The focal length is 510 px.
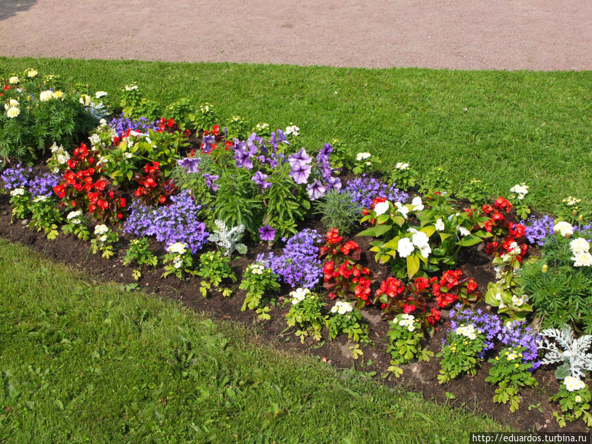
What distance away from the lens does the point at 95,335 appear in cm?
332

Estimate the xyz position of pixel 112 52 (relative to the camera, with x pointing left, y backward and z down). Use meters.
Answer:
(2.65, -7.41, -2.45)

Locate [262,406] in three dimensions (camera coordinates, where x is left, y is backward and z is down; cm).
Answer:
(19, -288, 104)

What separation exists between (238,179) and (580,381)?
2516mm

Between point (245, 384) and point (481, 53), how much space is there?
19.6 feet

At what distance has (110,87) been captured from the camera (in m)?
6.46

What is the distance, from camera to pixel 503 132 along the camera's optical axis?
535cm

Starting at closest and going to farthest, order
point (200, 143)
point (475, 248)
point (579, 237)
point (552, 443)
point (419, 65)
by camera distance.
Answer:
1. point (552, 443)
2. point (579, 237)
3. point (475, 248)
4. point (200, 143)
5. point (419, 65)

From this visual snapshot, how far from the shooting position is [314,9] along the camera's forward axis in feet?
28.1

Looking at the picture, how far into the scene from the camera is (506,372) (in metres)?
2.86

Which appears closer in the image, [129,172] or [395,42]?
[129,172]

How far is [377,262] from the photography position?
373 centimetres

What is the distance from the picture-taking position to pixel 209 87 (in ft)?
21.1

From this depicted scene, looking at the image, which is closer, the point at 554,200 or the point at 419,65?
the point at 554,200

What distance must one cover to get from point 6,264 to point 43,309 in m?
0.68

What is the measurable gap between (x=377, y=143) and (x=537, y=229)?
197 cm

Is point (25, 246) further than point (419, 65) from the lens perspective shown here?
No

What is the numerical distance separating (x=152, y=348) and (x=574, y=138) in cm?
452

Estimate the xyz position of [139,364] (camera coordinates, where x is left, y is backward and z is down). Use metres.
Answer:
(0.95, -3.12, 0.86)

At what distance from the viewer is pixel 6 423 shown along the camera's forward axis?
280cm

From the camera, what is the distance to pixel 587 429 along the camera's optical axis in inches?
107

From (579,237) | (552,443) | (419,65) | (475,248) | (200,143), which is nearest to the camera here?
(552,443)

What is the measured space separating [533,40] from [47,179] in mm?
6752
